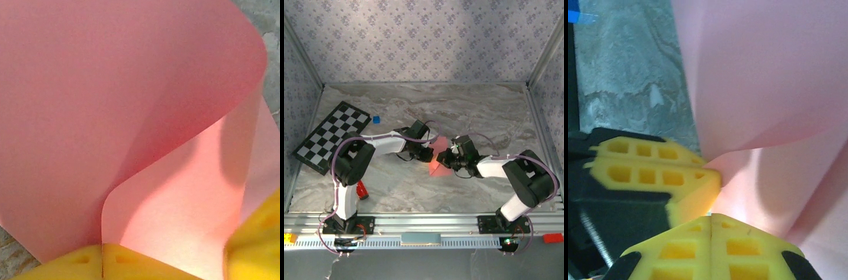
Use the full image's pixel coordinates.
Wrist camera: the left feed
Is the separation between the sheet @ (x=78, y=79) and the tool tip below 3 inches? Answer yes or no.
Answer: yes
